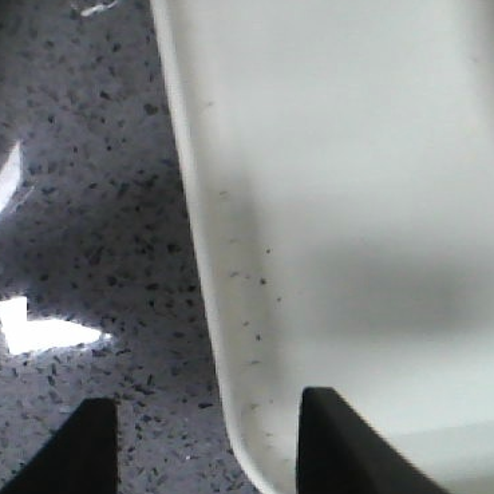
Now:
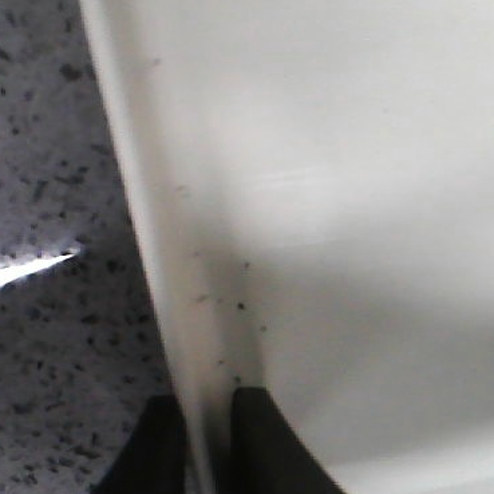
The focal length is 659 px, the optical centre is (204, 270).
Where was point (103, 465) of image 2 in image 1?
[155, 400]
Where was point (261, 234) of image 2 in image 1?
[281, 229]
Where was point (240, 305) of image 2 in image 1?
[262, 281]
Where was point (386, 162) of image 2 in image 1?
[373, 180]
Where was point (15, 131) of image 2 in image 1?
[109, 148]
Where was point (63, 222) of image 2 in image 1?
[138, 214]
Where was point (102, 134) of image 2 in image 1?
[170, 152]
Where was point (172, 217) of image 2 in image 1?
[216, 214]
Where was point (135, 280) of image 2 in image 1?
[187, 259]
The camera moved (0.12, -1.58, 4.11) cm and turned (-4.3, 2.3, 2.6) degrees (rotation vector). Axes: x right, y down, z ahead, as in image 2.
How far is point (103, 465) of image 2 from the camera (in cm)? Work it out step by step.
Match in image 1: (155, 400)
Lens distortion: small
With the camera's turn undone = (155, 400) rotated by (4.3, -2.3, -2.6) degrees = (134, 352)
Parallax in y = 352 − 465 = -113 px
Pixels from centre = 352 − 270 = 82 px
Depth = (focal length × move down − pixels from centre × move ahead) / parallax = (659 × (-1.58) − 82 × 4.11) / (-113) = (-1041.22 − 337.02) / (-113) = -1378.24 / (-113) = 12.2 cm
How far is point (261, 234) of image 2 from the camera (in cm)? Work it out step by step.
Match in image 1: (281, 229)
Lens distortion: small
With the camera's turn undone = (281, 229) rotated by (4.3, -2.3, -2.6) degrees = (252, 176)
Parallax in y = 176 − 234 = -58 px
Pixels from centre = 176 − 270 = -94 px
Depth = (focal length × move down − pixels from centre × move ahead) / parallax = (659 × (-1.58) − (-94) × 4.11) / (-58) = (-1041.22 − (-386.34)) / (-58) = -654.88 / (-58) = 11.3 cm
